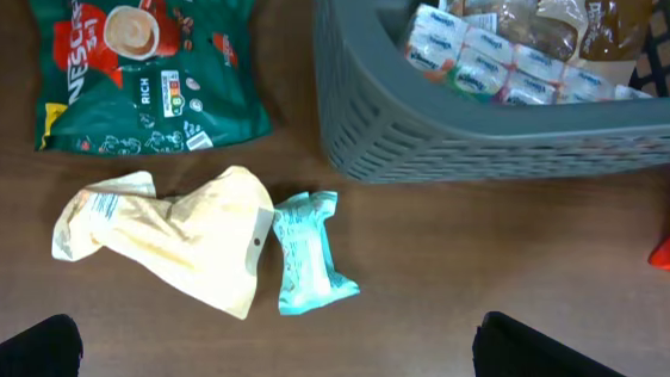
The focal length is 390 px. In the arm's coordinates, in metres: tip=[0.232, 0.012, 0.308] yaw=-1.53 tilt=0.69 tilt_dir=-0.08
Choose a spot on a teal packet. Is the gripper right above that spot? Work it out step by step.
Teal packet: pixel (315, 285)
Going straight down, the gripper lands at: (260, 299)
Gap right in the image ~ 0.052 m
Gap up in the image ~ 0.014 m
Image right, in the arm's axes = (cos(yaw), sin(yaw)) = (cos(-1.53), sin(-1.53)) = (0.041, -0.999)
Image up, in the arm's axes = (-sin(yaw), cos(yaw)) = (0.999, 0.041)
Move = gap right * image right + gap up * image up = 0.052 * (0.041, -0.999) + 0.014 * (0.999, 0.041) = (0.016, -0.051) m
New position = tip + move = (0.232, 0.012) + (0.016, -0.051) = (0.248, -0.039) m
Distance to move = sqrt(0.016**2 + (-0.051)**2) = 0.053 m
Lined up (within 0.02 m)? 0.053 >= 0.02, so no
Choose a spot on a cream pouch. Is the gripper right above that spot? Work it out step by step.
Cream pouch: pixel (192, 235)
Going straight down, the gripper lands at: (260, 299)
Gap right in the image ~ -0.070 m
Gap up in the image ~ 0.062 m
Image right, in the arm's axes = (cos(yaw), sin(yaw)) = (cos(-1.53), sin(-1.53)) = (0.041, -0.999)
Image up, in the arm's axes = (-sin(yaw), cos(yaw)) = (0.999, 0.041)
Move = gap right * image right + gap up * image up = -0.070 * (0.041, -0.999) + 0.062 * (0.999, 0.041) = (0.059, 0.072) m
New position = tip + move = (0.232, 0.012) + (0.059, 0.072) = (0.291, 0.084) m
Distance to move = sqrt(0.059**2 + 0.072**2) = 0.093 m
Lined up (within 0.02 m)? 0.093 >= 0.02, so no
